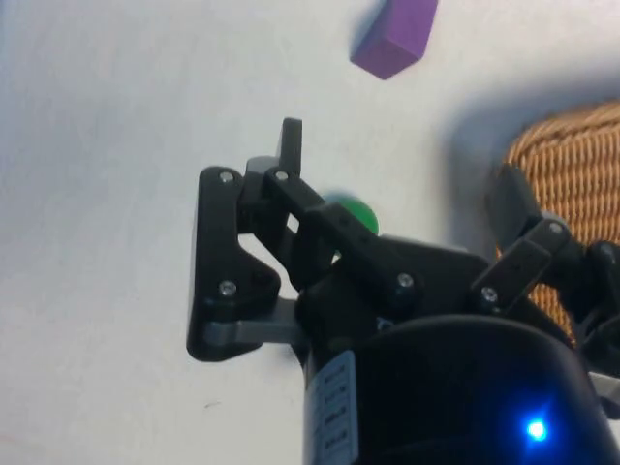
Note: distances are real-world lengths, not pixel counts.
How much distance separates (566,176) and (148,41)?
1.007 ft

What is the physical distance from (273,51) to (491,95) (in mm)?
149

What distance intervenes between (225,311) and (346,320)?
29mm

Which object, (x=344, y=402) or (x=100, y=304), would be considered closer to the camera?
(x=344, y=402)

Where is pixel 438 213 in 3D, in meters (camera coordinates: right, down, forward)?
(0.098, -0.023, 0.457)

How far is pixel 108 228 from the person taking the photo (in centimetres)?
42.4

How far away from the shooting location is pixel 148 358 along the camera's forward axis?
1.694 ft

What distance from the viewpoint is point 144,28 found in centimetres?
34.2

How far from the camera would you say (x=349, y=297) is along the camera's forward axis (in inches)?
5.58

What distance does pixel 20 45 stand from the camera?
34.0 cm

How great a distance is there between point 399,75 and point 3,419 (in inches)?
18.39

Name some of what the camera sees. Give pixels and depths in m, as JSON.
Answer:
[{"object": "purple block", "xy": [397, 33], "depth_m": 0.335}]

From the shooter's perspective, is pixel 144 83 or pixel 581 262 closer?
pixel 581 262

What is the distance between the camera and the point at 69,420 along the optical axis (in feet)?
1.83

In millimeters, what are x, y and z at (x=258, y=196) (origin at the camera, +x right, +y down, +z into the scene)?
(-16, -14, 176)

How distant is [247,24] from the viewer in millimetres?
348

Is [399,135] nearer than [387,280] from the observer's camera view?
No

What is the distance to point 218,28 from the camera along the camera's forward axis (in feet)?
1.14
